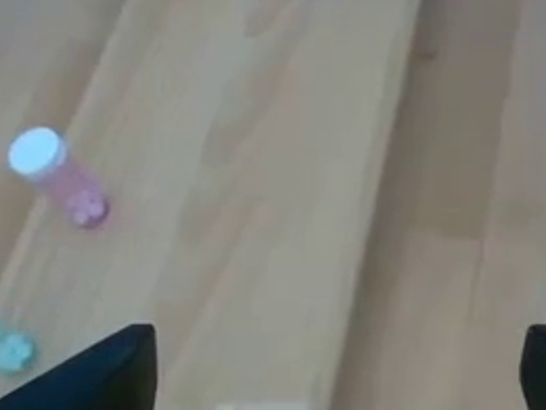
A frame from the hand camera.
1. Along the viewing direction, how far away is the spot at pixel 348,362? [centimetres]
35
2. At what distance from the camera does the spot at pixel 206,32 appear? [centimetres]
43
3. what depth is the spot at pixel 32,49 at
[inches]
21
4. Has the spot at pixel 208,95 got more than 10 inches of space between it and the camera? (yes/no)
yes
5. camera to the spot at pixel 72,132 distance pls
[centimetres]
42
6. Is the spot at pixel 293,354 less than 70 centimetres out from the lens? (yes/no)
yes
